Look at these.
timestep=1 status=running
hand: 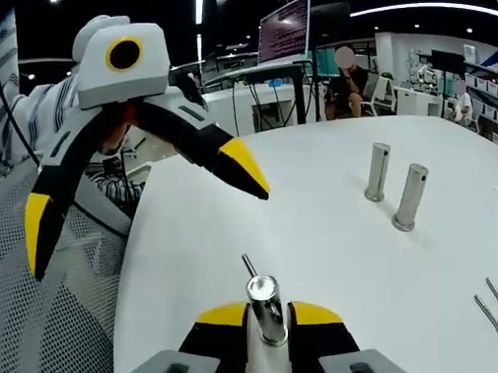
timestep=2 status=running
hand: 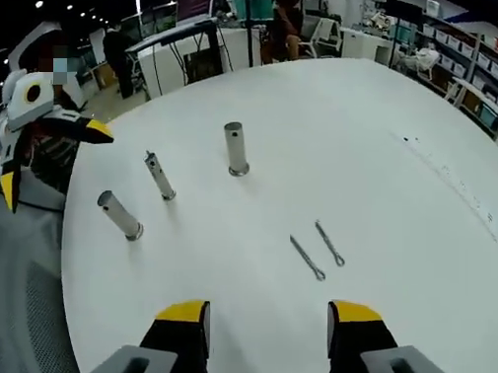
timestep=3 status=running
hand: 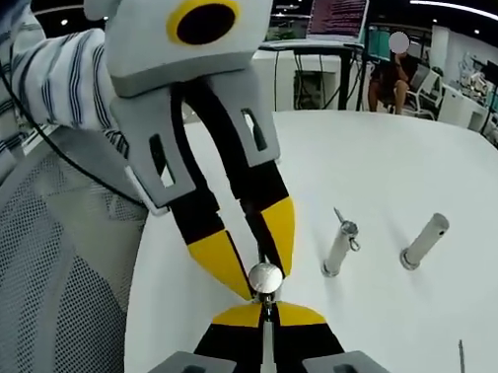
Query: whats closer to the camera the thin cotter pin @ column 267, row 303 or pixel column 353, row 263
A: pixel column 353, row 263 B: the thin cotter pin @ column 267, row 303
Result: B
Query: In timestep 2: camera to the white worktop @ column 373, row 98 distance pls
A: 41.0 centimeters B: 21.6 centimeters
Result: A
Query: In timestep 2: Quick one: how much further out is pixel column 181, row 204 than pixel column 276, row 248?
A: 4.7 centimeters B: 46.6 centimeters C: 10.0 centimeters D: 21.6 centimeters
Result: A
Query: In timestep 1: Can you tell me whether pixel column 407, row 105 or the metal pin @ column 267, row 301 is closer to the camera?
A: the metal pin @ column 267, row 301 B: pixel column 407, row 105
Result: A
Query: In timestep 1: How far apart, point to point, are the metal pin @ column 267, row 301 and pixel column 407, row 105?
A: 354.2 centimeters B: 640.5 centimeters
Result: A
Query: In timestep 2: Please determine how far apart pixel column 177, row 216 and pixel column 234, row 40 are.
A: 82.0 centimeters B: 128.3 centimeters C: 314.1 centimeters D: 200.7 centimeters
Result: D
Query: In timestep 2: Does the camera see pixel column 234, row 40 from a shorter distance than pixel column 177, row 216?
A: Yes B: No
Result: B
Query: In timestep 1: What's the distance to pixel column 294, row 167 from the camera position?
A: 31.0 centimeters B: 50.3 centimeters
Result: A
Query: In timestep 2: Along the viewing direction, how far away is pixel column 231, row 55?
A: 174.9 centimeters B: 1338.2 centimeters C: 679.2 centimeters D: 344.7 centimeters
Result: A
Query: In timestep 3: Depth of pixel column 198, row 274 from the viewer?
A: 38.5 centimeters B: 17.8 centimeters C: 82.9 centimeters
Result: B
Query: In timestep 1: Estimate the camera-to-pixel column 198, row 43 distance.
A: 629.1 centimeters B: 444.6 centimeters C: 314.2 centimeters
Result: B
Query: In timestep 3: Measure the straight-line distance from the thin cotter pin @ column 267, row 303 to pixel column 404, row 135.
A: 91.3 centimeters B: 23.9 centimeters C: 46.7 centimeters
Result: C
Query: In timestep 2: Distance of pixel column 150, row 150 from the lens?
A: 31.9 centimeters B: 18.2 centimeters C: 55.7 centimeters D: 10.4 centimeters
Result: A
